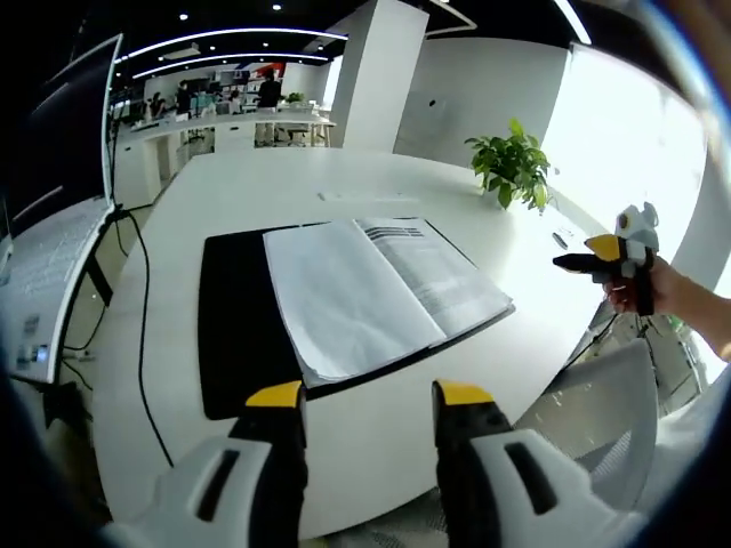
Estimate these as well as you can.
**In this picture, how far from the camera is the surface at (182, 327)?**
9.2 inches.

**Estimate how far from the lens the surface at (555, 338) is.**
13.6 inches.

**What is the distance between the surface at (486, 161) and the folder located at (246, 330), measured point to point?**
38.2 inches.

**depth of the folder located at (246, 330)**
10.1 inches.

